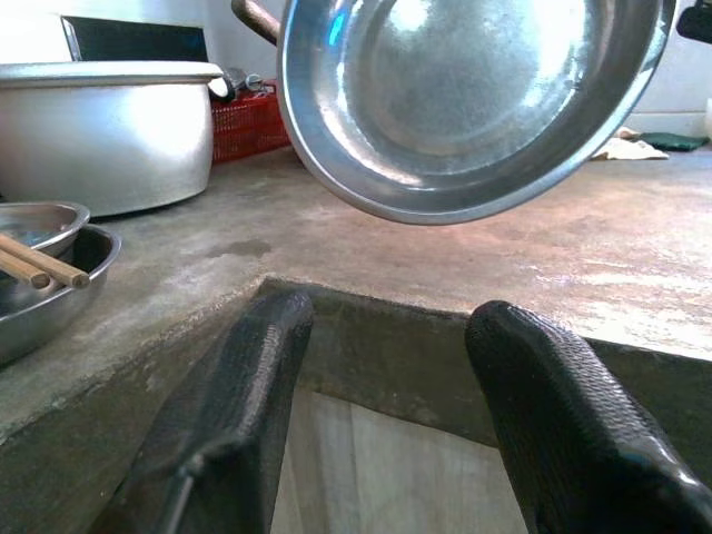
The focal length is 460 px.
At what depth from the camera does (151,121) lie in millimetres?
385

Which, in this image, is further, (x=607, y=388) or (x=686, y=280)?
(x=686, y=280)

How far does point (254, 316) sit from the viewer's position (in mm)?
81

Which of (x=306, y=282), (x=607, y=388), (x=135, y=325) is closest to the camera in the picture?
(x=607, y=388)

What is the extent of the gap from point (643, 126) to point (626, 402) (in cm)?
71.6

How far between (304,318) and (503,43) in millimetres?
200

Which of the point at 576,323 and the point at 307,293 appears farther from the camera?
the point at 307,293

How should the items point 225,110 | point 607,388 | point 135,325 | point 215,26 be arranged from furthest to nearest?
point 215,26 > point 225,110 > point 135,325 > point 607,388

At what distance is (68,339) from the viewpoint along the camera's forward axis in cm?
21.3

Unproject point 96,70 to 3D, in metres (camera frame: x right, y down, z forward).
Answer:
(-0.197, -0.147, 0.337)

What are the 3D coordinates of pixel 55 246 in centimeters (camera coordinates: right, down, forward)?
(-14.0, -0.9, 20.8)

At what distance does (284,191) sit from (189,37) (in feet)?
1.997

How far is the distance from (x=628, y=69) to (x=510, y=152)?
0.210 ft

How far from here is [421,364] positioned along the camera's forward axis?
235mm

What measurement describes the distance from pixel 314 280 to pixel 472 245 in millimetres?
107

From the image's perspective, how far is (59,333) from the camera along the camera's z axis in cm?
21.1

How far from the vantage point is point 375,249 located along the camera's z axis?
11.59 inches

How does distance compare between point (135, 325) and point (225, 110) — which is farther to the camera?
point (225, 110)

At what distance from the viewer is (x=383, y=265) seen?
27.1 cm

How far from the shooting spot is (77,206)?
0.868 feet

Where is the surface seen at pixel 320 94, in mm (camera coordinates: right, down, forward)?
(-23, -104, 272)

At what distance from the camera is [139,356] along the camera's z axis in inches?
7.88

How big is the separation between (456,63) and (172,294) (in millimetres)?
201
